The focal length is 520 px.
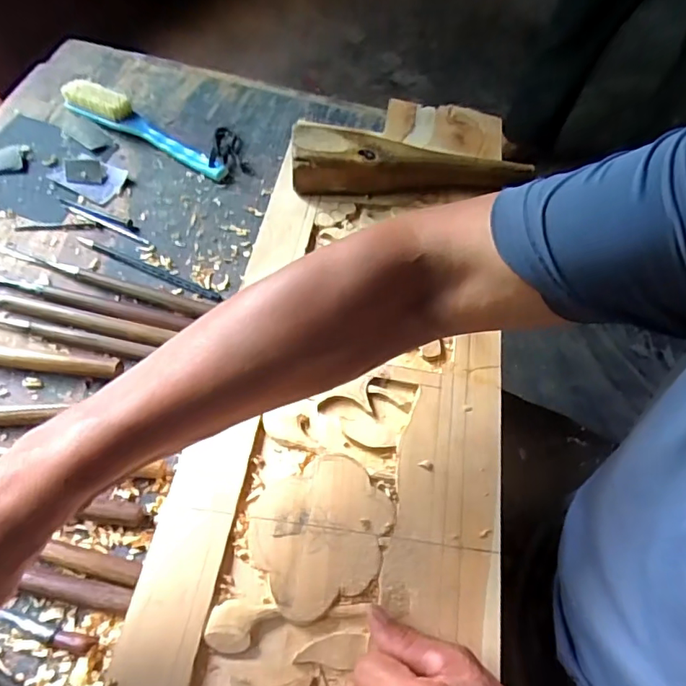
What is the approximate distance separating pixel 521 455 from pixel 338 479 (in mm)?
262

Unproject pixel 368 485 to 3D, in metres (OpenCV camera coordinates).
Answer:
(0.023, 0.114, 0.408)

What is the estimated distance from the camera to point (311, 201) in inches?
22.34

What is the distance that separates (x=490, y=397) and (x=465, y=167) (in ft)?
0.909

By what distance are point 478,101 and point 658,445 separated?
1464 millimetres

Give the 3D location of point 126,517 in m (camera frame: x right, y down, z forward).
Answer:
(-0.171, 0.142, 0.435)

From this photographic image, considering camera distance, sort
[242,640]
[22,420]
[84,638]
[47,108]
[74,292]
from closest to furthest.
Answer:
[242,640] → [84,638] → [22,420] → [74,292] → [47,108]

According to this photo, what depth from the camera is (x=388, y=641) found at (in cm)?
32.0

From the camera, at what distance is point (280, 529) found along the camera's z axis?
38.7 centimetres

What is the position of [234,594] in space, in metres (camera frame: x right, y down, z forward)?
(-0.074, 0.177, 0.367)

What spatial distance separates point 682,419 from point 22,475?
0.344m

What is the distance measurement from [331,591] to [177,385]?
0.197 meters

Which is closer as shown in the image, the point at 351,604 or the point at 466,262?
the point at 466,262

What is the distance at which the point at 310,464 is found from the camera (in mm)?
417

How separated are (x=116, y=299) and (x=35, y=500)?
0.312m

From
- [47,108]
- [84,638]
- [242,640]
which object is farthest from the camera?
[47,108]

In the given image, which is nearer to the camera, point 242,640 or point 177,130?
point 242,640

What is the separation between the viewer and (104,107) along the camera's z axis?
2.151ft

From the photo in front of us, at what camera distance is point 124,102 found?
0.656 metres

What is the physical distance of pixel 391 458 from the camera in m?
0.424

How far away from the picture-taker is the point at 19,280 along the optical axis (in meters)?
0.553

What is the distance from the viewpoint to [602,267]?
267 mm

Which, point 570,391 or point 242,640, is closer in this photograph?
point 242,640
